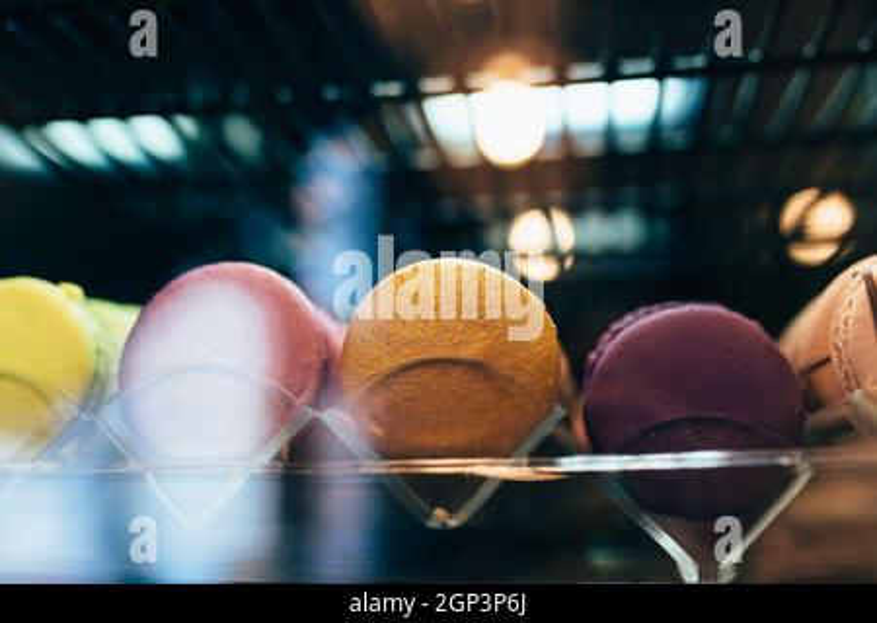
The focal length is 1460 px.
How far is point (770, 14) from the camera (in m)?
0.335
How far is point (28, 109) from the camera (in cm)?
37.3
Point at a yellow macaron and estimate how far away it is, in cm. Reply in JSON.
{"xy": [451, 363], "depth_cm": 28.9}
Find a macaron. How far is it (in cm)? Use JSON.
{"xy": [692, 403], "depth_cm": 29.2}
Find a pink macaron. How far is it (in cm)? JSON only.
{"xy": [223, 363], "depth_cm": 30.3}
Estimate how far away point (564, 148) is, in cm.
39.9
